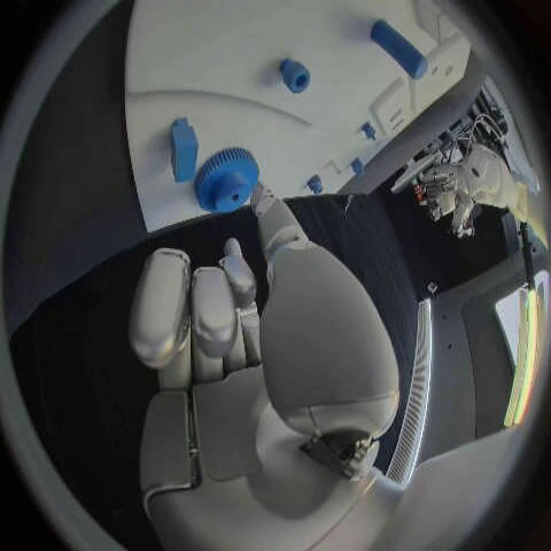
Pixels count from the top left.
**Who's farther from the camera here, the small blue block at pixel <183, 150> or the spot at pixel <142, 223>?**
spot at pixel <142, 223>

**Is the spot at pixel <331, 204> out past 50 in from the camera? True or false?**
False.

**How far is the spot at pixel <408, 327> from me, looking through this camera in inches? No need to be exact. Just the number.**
50

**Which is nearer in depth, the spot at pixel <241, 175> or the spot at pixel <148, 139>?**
spot at pixel <148, 139>

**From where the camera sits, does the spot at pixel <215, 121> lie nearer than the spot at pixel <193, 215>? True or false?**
True.

